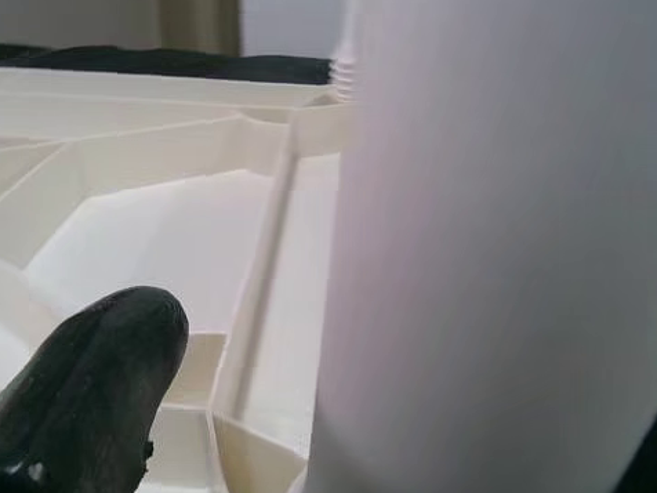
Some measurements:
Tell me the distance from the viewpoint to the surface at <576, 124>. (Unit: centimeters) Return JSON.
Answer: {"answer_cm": 4.6}
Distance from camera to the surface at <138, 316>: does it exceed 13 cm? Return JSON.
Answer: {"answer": false}
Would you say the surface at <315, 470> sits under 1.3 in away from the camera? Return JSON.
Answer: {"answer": false}
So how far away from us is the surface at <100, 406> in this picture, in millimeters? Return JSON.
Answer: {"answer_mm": 63}
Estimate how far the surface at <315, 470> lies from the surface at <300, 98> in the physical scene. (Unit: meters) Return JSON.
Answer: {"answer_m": 0.331}
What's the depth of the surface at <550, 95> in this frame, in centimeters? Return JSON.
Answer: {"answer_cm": 4.6}
